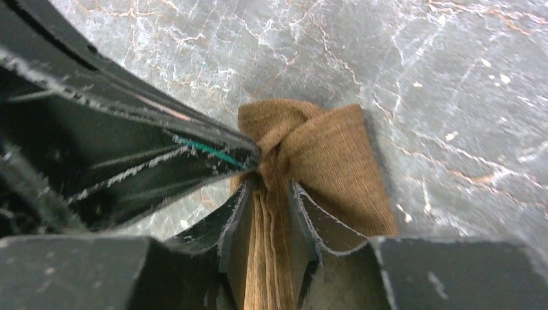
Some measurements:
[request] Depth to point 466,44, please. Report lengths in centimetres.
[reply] 13.1 centimetres
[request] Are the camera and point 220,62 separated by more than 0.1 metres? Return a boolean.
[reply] True
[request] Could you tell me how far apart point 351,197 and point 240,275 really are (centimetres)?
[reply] 6.4 centimetres
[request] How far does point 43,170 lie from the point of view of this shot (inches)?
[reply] 3.7 inches
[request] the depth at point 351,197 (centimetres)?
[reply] 13.5 centimetres
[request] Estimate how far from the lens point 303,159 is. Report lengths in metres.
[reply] 0.144 metres
